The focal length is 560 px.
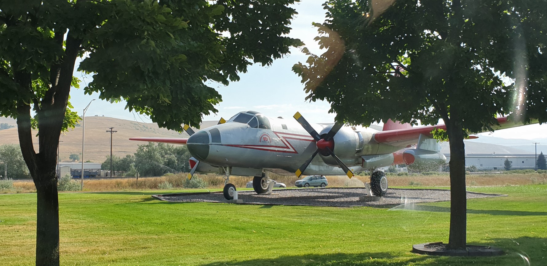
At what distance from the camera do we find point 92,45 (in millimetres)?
6352

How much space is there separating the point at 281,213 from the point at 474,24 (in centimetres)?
1372

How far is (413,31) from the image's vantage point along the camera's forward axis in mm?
10445

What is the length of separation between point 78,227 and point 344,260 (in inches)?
396

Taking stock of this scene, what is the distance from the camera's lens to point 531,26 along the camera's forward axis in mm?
9906

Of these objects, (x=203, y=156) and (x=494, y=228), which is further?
(x=203, y=156)

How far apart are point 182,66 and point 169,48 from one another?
56 cm

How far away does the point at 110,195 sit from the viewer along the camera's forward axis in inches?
1352

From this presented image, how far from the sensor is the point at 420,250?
10932 mm

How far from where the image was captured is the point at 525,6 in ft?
31.9

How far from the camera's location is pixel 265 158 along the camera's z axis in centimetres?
2889

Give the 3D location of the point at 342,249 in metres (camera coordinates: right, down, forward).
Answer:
(1.46, 2.46, 11.93)

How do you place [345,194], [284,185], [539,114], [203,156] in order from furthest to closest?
1. [284,185]
2. [345,194]
3. [203,156]
4. [539,114]

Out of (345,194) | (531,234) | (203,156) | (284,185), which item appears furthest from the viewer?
(284,185)

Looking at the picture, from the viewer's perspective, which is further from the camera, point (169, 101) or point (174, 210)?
point (174, 210)

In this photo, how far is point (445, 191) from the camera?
128 ft

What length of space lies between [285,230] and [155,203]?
11.3 metres

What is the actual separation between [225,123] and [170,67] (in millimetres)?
22049

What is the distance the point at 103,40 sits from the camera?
6.11 m

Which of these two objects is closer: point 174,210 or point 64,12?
point 64,12

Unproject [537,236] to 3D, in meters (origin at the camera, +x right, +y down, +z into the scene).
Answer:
(6.41, 2.51, 14.06)

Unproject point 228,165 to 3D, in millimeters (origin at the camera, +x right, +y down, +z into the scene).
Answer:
(-2263, 1614, 27765)

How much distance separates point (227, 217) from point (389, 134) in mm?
15496
